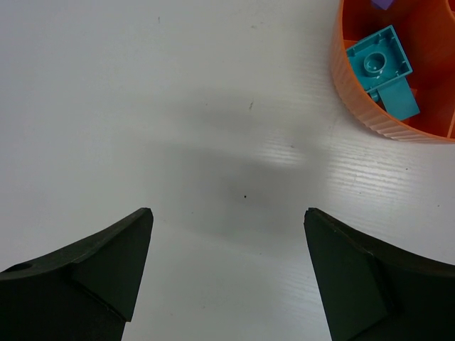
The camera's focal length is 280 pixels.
If someone accidentally deleted half the image and the part of the orange container near x=424, y=23 survived, which half went, left or right?
1: left
2: right
Answer: 1
To bring the tiny blue lego near x=378, y=60 to the middle of the view, should the image content be dragged left or right?
1: right
2: left
Answer: 2
